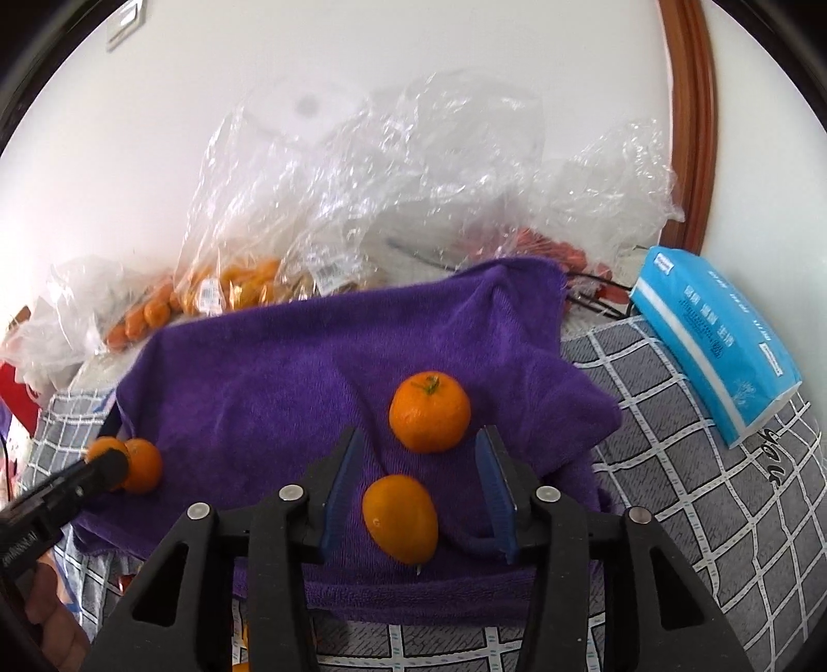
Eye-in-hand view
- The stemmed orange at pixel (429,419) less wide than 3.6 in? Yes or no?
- yes
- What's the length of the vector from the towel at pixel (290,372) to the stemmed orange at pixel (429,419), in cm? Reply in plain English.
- Going straight from the towel at pixel (290,372) to the stemmed orange at pixel (429,419) covers 12.8 cm.
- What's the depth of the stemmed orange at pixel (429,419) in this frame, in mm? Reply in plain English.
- The stemmed orange at pixel (429,419) is at a depth of 150 mm.
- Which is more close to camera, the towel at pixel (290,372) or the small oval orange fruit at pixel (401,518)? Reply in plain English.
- Looking at the towel at pixel (290,372) and the small oval orange fruit at pixel (401,518), what sits nearer the lens is the small oval orange fruit.
